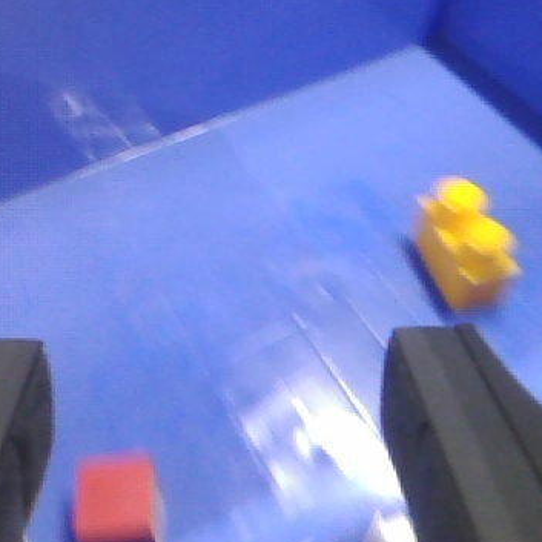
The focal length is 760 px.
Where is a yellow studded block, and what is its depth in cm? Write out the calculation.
Pixel: (462, 247)
Opposite edges: (435, 188), (496, 301)
Size in pixels = sqrt((496 - 435)^2 + (301 - 188)^2) = 128 px
Actual size: about 7.2 cm
Depth = focal length * actual size / size in pixels = 760 * 7.2 / 128 = 42.8 cm
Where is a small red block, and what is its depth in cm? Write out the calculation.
Pixel: (118, 499)
Opposite edges: (71, 508), (157, 508)
Size in pixels = 157 - 71 = 86 px
Actual size: about 3.8 cm
Depth = focal length * actual size / size in pixels = 760 * 3.8 / 86 = 33.6 cm
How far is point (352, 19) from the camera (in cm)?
55.9
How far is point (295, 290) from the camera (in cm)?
45.4
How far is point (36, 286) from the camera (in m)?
0.47
